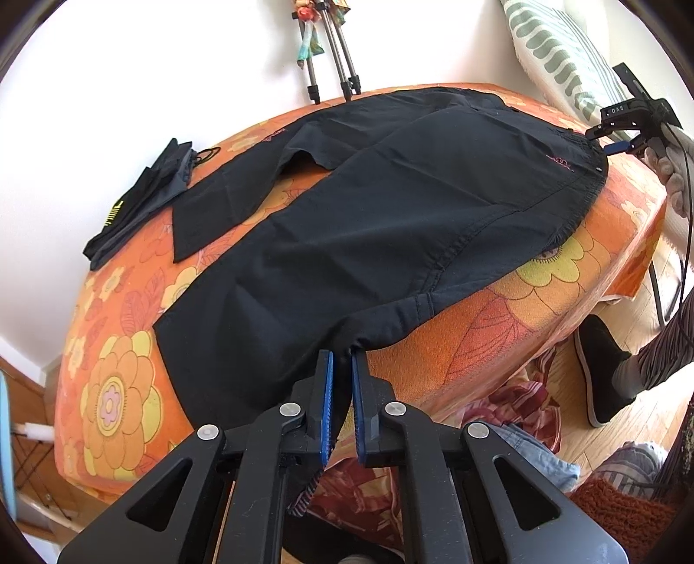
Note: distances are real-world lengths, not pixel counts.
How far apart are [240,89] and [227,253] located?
1.570ft

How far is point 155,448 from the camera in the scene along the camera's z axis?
0.13 metres

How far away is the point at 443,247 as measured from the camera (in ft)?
0.55

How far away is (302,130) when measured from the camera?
1.130 ft

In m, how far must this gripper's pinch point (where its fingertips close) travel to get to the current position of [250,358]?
0.06

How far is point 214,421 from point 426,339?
0.13m

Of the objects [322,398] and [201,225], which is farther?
[201,225]

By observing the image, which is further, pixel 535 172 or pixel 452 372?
pixel 535 172

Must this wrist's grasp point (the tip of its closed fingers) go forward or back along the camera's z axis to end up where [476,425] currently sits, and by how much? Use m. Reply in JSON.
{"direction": "back", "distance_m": 0.066}

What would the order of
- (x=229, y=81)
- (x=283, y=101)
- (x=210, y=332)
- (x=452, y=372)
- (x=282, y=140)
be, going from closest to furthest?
(x=452, y=372) < (x=210, y=332) < (x=282, y=140) < (x=229, y=81) < (x=283, y=101)

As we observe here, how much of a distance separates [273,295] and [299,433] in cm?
12.1

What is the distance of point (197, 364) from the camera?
0.528 ft

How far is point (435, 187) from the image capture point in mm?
212

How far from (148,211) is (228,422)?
371 millimetres

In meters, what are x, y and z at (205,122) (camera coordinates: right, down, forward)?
(-0.312, -0.378, 0.461)

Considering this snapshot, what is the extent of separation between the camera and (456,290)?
0.14 m

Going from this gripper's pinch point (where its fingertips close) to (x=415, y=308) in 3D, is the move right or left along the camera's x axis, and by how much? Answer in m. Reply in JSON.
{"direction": "right", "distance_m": 0.040}

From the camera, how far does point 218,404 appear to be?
139mm

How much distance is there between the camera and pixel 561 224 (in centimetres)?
16.0

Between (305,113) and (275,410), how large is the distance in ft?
1.89

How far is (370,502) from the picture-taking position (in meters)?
0.33

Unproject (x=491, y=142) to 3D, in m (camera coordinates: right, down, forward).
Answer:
(0.178, -0.173, 0.244)

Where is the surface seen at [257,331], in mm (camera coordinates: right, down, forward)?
(-54, 28, 162)

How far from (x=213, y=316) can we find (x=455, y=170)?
250 millimetres

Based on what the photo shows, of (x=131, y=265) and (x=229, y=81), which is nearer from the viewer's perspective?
(x=131, y=265)

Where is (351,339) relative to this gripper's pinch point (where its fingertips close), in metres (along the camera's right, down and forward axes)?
(0.005, -0.011, -0.006)

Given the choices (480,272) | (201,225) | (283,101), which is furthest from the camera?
(283,101)
